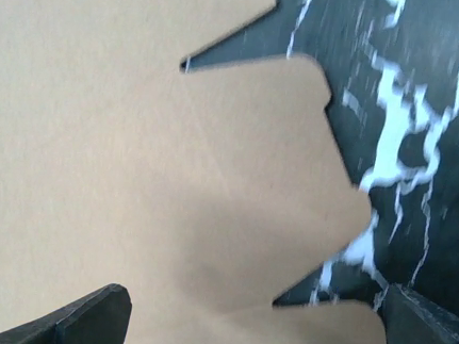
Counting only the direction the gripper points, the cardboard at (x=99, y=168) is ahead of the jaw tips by 63 millimeters.
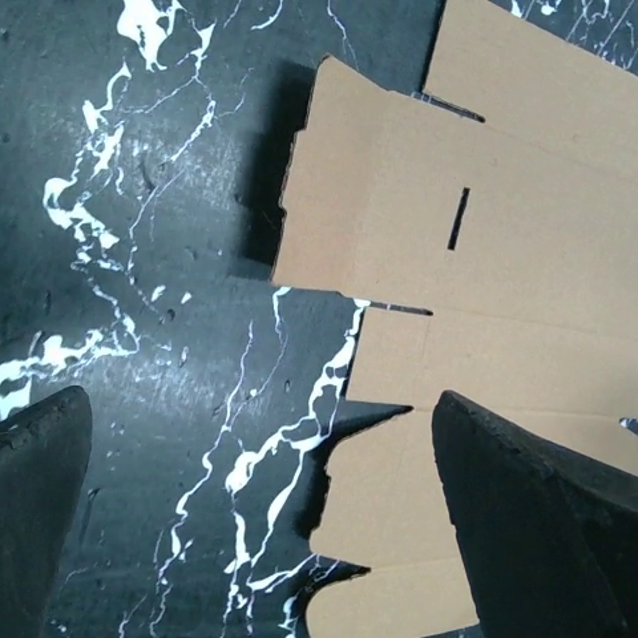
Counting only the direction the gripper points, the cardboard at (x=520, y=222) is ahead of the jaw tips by 144 millimeters.
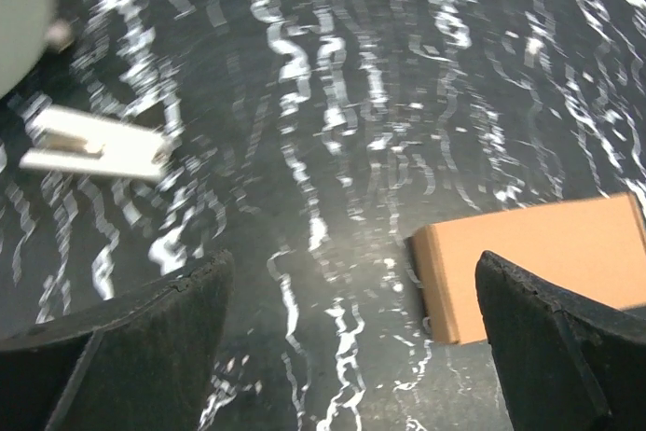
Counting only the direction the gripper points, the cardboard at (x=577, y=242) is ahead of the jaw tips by 103 millimeters.
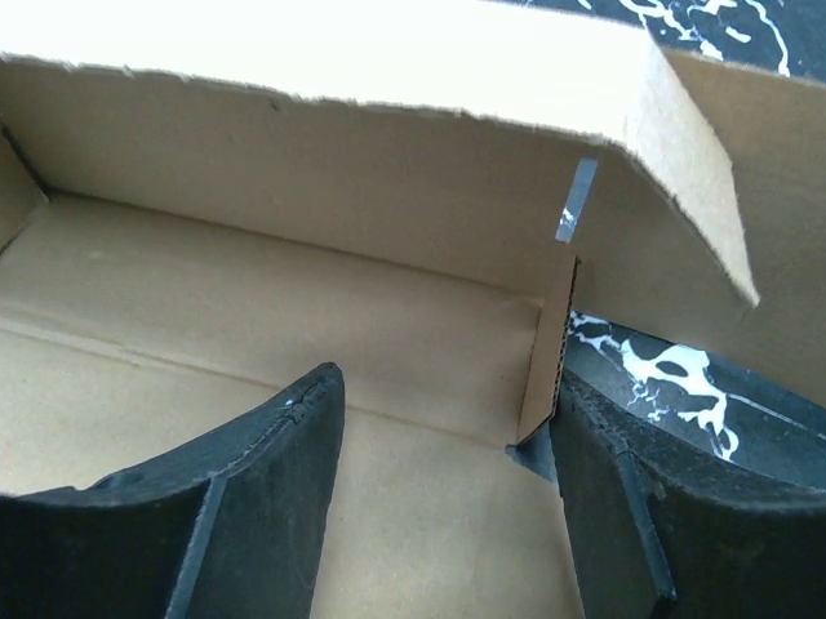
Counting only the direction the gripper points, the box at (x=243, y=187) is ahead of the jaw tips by 53 millimeters.
